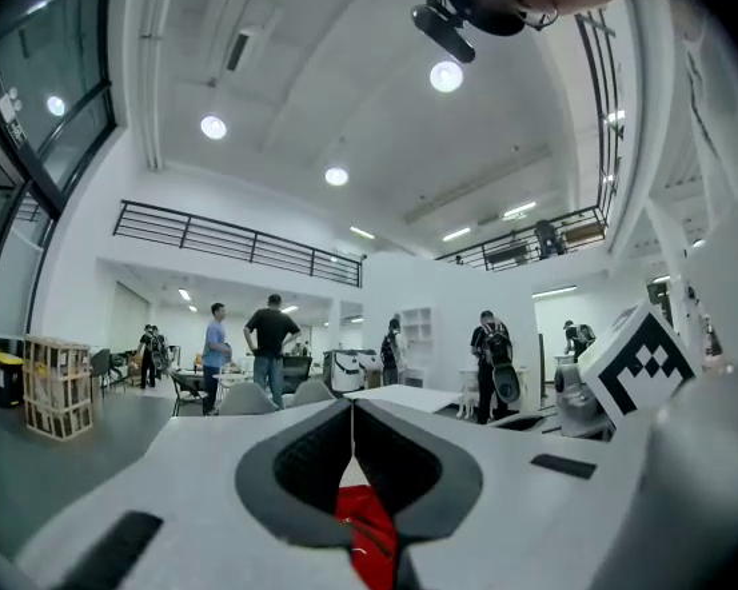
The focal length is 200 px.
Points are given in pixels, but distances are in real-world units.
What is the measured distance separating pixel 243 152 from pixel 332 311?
4069 millimetres

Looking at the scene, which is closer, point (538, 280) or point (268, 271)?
point (538, 280)

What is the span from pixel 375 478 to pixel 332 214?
18.612ft

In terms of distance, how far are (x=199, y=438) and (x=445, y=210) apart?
651.2cm

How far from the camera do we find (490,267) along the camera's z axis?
461.2 cm

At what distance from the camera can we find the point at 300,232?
15.115 feet

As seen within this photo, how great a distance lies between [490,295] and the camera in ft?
10.242

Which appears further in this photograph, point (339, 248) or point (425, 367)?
point (339, 248)

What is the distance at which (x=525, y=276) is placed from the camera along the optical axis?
112.99 inches

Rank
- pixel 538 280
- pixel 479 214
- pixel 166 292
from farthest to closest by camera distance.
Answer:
pixel 479 214 → pixel 166 292 → pixel 538 280

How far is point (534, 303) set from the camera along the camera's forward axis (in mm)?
2669

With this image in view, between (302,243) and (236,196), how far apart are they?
6.046ft

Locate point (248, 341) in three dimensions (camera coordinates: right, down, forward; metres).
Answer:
(-1.461, 0.562, 2.174)

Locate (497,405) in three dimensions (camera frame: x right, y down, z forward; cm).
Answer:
(184.2, 153.1, 241.0)

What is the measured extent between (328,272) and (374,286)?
1.167 m

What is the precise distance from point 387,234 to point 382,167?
1996 millimetres

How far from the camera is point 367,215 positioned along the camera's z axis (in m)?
5.756

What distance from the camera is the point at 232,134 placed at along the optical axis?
2.775 m

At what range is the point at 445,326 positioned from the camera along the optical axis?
344.6cm

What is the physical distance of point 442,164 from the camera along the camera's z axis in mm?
4261

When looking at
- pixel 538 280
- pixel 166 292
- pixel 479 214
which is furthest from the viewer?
pixel 479 214

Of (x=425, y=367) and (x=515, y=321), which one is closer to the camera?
(x=515, y=321)

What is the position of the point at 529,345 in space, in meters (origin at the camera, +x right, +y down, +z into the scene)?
(2.376, 0.712, 2.545)
